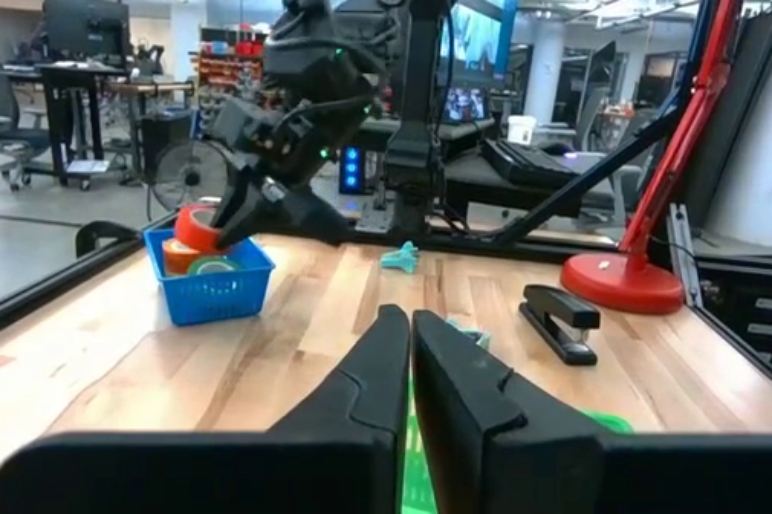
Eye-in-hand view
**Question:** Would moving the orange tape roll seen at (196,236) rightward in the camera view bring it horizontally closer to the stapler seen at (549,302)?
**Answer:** Yes

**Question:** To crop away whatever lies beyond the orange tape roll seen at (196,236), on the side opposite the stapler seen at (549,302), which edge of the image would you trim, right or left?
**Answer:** Left

